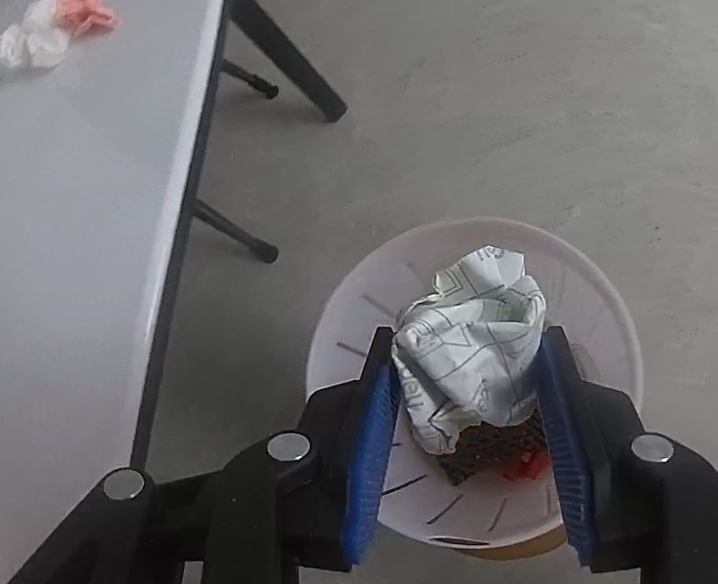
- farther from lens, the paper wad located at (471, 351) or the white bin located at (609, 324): the white bin
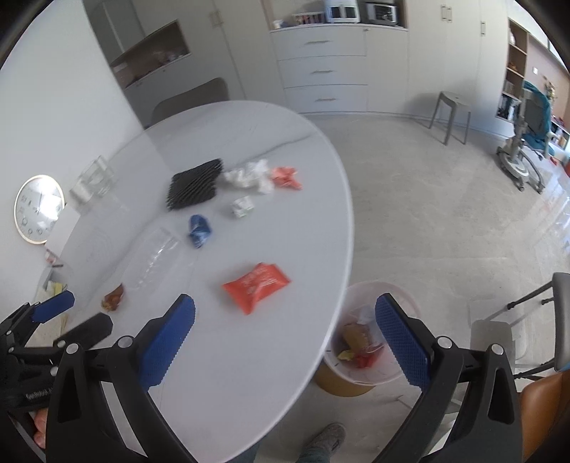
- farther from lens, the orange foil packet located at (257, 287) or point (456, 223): point (456, 223)
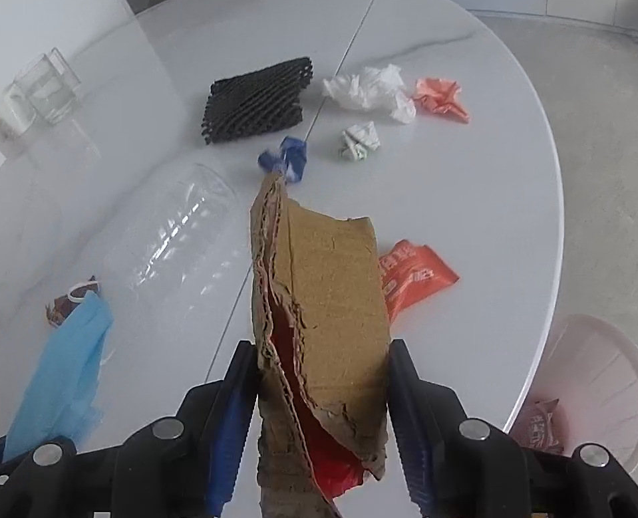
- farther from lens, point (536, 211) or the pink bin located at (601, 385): the pink bin located at (601, 385)
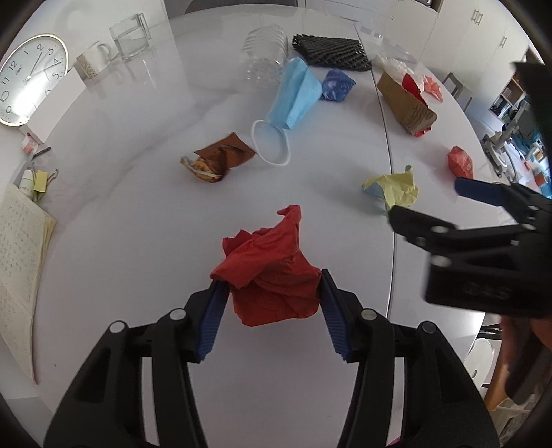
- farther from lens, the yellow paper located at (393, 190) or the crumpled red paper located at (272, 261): the yellow paper
